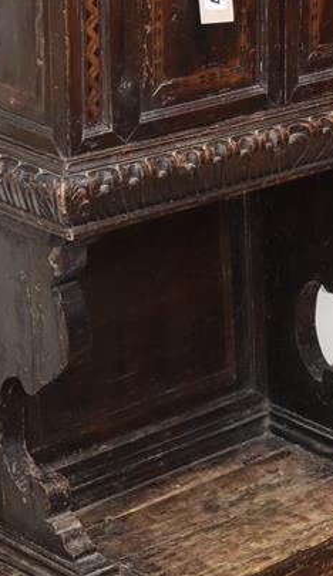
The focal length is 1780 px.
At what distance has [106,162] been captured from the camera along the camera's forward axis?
2174 millimetres

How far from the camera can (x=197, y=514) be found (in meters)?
2.76

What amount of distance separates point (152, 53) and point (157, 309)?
0.67 metres

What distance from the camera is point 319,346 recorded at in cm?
297

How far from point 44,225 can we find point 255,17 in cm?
39

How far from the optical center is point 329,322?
3.22 m

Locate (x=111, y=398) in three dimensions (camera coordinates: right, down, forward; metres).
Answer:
(-0.08, 0.17, 2.76)

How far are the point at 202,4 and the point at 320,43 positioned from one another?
239 millimetres

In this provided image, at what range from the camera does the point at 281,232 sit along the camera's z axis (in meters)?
2.88

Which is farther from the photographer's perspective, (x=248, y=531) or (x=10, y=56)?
(x=248, y=531)

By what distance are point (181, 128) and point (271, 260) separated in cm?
70

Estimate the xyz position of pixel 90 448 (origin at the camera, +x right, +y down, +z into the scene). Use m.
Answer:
(-0.12, 0.25, 2.76)

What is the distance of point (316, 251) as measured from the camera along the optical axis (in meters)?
2.83

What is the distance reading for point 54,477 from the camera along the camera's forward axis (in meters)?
2.58

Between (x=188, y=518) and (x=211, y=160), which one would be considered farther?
(x=188, y=518)

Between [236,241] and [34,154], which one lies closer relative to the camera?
[34,154]

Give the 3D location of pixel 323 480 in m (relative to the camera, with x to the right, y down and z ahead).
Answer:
(0.25, 0.31, 2.85)

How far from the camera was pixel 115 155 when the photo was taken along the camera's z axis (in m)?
2.19

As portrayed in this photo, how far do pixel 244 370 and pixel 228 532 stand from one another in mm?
365

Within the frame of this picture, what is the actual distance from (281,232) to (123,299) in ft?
1.05

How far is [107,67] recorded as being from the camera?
2.15m
